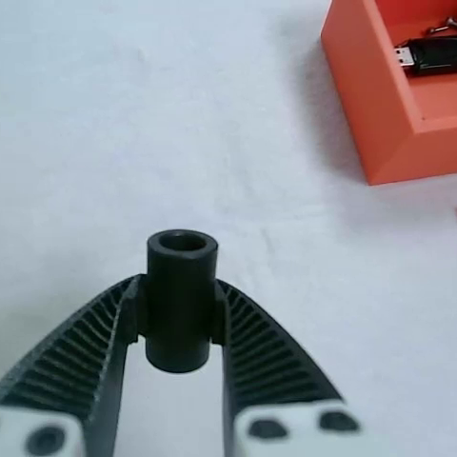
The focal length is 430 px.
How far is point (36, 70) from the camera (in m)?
0.257
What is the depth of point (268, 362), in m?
0.096
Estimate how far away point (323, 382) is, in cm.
8.9
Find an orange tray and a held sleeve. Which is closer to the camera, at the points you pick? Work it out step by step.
Orange tray: pixel (393, 123), depth ≈ 19.5 cm
Held sleeve: pixel (181, 287), depth ≈ 12.3 cm
Compare the depths: 12.3 < 19.5
Answer: held sleeve
